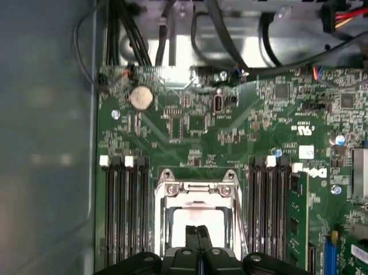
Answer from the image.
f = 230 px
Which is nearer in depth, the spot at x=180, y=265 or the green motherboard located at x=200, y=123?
The spot at x=180, y=265 is closer to the camera.
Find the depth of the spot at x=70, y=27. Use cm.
15.8 centimeters, roughly.
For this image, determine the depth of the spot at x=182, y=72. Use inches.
That's 7.9 inches.
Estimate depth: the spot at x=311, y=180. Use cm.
The depth is 19.8 centimeters.
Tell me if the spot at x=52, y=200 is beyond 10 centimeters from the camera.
Yep
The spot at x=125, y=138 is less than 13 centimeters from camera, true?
Nope
